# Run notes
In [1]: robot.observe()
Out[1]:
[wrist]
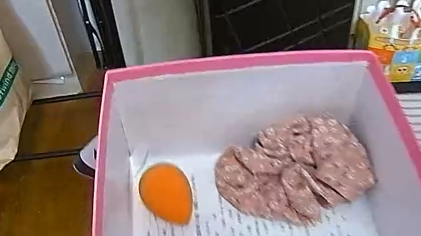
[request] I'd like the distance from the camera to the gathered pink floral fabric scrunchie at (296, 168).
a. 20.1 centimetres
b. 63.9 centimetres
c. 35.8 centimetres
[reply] c
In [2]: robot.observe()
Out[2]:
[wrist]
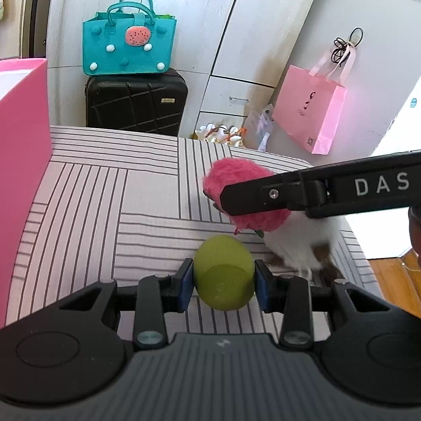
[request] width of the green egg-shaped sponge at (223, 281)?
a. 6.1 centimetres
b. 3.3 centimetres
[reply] b
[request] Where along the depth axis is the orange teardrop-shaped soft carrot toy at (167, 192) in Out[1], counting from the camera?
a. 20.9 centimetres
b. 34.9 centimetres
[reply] b
